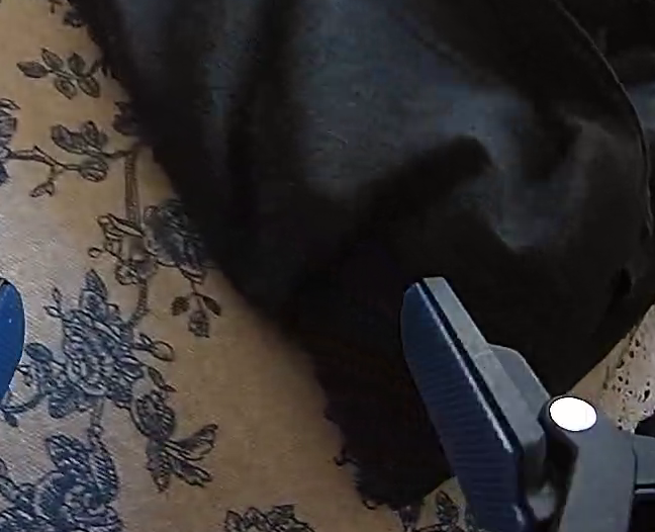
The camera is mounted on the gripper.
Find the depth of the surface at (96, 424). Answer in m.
0.121
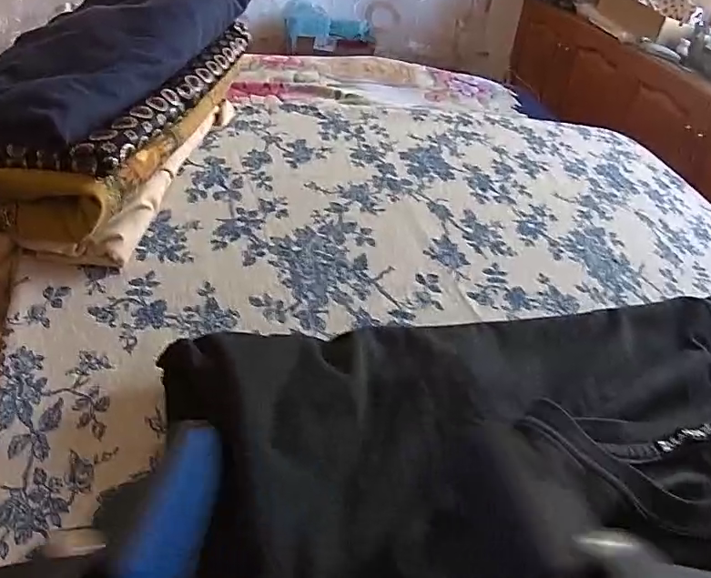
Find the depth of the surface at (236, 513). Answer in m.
0.193
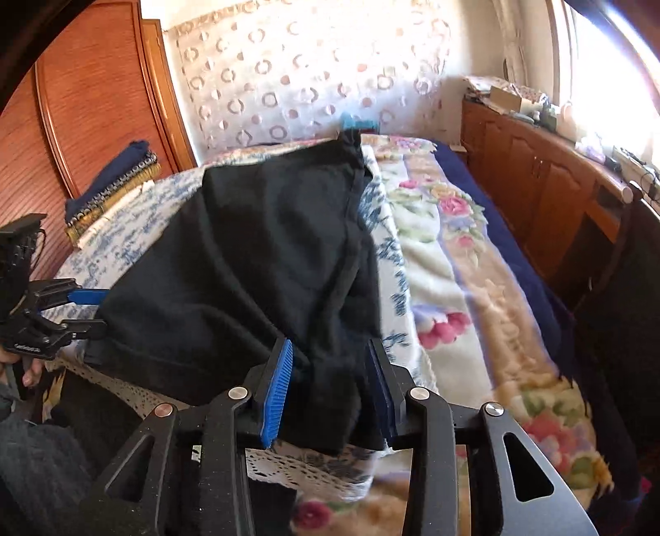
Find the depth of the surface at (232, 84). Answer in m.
1.554
